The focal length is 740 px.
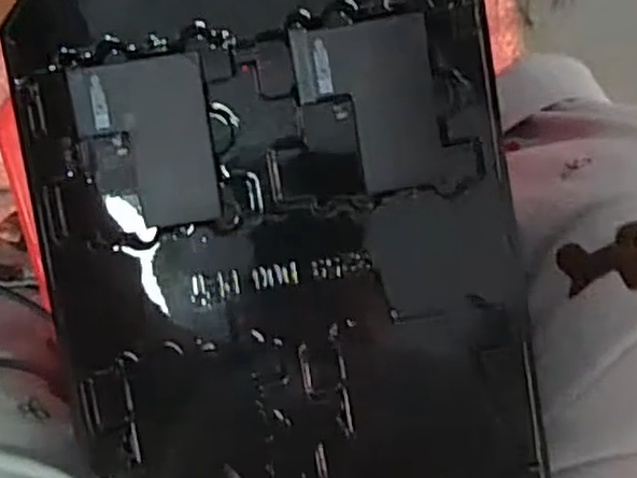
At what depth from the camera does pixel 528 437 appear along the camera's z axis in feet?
1.13

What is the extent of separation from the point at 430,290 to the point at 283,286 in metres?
0.07

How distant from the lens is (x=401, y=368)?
351mm

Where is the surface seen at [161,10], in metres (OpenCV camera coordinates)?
(-0.070, -0.102, 0.327)

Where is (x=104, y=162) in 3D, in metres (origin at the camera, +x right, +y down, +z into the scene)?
(-0.098, -0.035, 0.333)

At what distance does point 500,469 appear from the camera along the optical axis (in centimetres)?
34.4

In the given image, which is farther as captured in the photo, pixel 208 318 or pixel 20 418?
pixel 20 418

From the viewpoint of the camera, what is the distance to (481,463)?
1.133 ft

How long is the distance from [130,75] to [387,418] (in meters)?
0.20

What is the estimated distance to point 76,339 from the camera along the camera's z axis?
0.33m

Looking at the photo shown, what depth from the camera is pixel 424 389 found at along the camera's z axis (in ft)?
1.15

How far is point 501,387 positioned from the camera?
345 millimetres

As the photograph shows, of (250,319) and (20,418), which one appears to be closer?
(250,319)

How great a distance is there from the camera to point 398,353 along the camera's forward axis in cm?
35.1

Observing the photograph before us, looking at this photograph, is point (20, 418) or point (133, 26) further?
point (20, 418)

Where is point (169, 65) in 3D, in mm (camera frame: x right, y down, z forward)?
(-68, -79, 331)

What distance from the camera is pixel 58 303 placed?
0.33 metres

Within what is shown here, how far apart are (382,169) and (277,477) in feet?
0.50

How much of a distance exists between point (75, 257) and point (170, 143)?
0.07 meters

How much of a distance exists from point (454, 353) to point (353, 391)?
50 mm

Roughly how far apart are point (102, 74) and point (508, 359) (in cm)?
22.5
